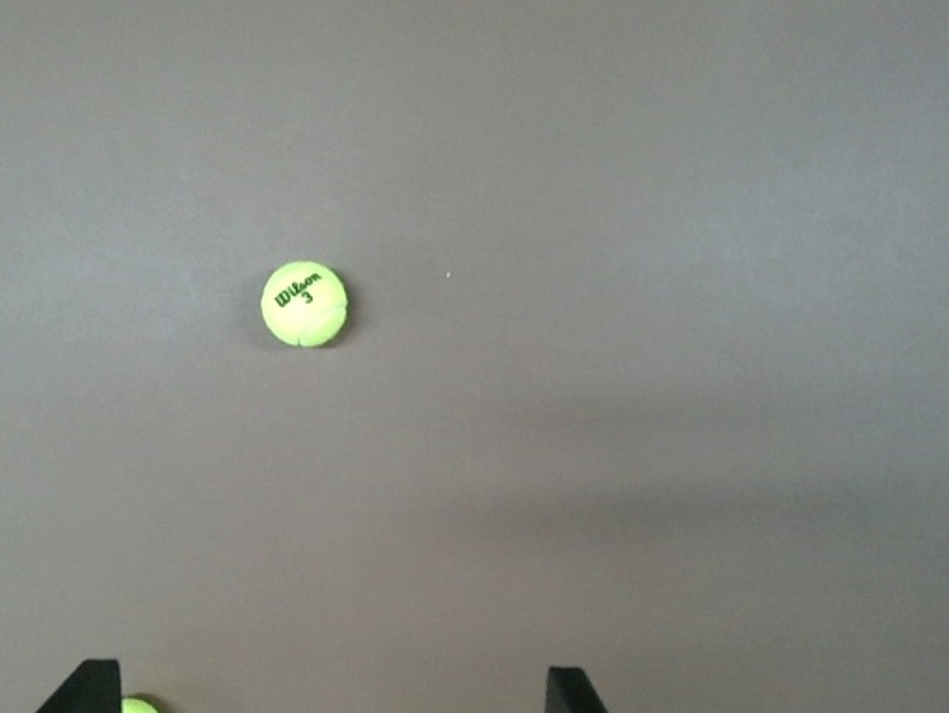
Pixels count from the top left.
Query: How wide do my fingers need to spread to hold the ball at (306,304)? Roughly is fine.
Result: 67 mm.
Query: Give me the depth of the ball at (306,304). Roughly is fine.
Result: 558 mm.
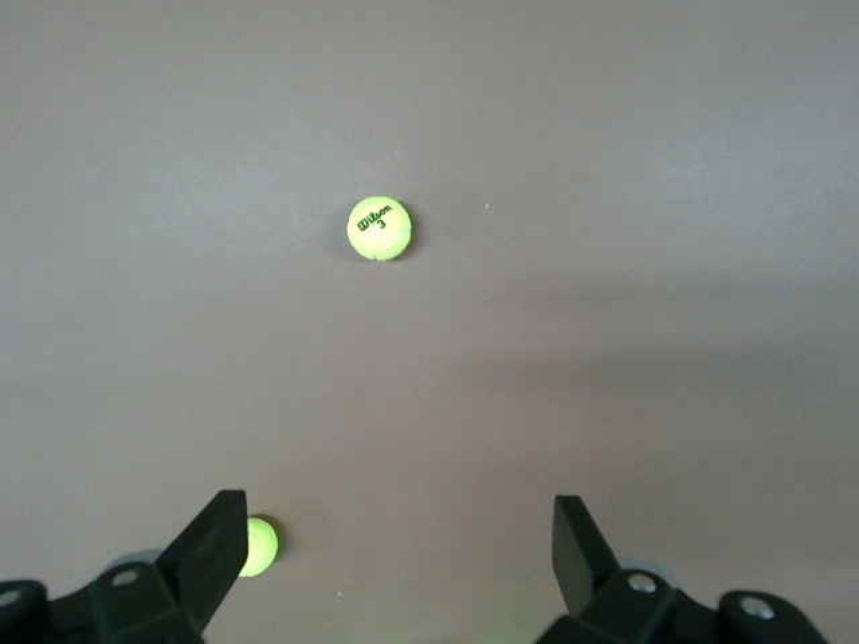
Query: Give me the depth of the ball at (380,224). Roughly is fine.
Result: 537 mm.
